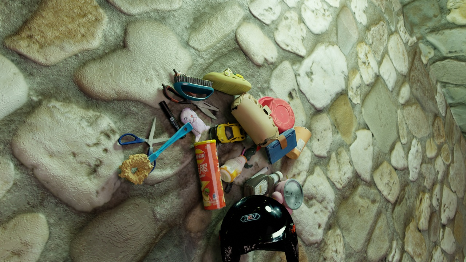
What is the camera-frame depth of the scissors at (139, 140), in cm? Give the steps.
Edge pixels: (119, 137), (155, 167)
Physical span parallel to the image plane ≈ 13.5 cm
Span in pixels = sqrt((155 - 119)^2 + (167 - 137)^2) = 47 px
Focal length ≈ 330 px
Distance = focal length * physical span / span in pixels = 330 * 13.5 / 47 = 94.8 cm
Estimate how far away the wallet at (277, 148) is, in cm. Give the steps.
Edge pixels: (267, 156), (295, 134)
Physical span parallel to the image plane ≈ 13.6 cm
Span in pixels = sqrt((295 - 267)^2 + (156 - 134)^2) = 36 px
Distance = focal length * physical span / span in pixels = 330 * 13.6 / 36 = 124.7 cm
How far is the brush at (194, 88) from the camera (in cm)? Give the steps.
Edge pixels: (173, 83), (213, 92)
Physical span parallel to the image plane ≈ 12.9 cm
Span in pixels = sqrt((213 - 173)^2 + (92 - 83)^2) = 41 px
Distance = focal length * physical span / span in pixels = 330 * 12.9 / 41 = 103.8 cm
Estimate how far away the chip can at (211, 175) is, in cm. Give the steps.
Edge pixels: (204, 141), (215, 209)
Physical span parallel to the image plane ≈ 21.9 cm
Span in pixels = sqrt((215 - 204)^2 + (209 - 141)^2) = 69 px
Distance = focal length * physical span / span in pixels = 330 * 21.9 / 69 = 104.7 cm
